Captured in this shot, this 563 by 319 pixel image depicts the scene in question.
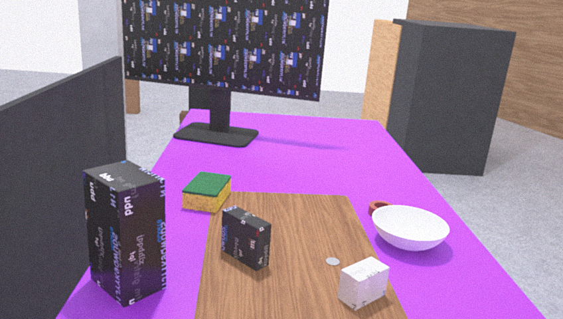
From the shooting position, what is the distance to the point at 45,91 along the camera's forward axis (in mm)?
1039

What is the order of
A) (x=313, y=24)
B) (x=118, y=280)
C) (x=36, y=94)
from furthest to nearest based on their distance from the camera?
(x=313, y=24) > (x=36, y=94) > (x=118, y=280)

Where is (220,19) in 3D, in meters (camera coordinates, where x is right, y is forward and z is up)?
(-0.164, 1.254, 0.377)

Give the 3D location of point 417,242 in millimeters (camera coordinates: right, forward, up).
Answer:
(227, 775, -139)

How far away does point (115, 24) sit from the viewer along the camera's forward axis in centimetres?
175.7

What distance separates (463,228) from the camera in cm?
91.4

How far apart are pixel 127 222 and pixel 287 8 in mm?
808

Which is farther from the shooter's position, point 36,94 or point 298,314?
point 36,94

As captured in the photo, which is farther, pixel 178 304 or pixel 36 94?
pixel 36 94

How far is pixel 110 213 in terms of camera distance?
58.9 cm

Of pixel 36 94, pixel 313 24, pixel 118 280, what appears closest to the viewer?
pixel 118 280

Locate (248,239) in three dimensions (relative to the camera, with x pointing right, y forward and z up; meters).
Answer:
(-0.051, 0.718, -0.123)

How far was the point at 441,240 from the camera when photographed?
791mm

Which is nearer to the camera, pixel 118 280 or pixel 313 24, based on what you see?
pixel 118 280

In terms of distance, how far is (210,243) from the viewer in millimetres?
791

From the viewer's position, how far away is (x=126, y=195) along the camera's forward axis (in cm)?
57.3

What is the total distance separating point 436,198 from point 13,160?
89.2cm

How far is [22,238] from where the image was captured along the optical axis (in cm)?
97.6

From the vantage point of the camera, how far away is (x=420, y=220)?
2.898 feet

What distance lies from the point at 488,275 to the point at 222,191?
501mm

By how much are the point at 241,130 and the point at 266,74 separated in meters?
0.210

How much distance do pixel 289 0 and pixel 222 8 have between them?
0.182 meters

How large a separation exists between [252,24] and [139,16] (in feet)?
1.080
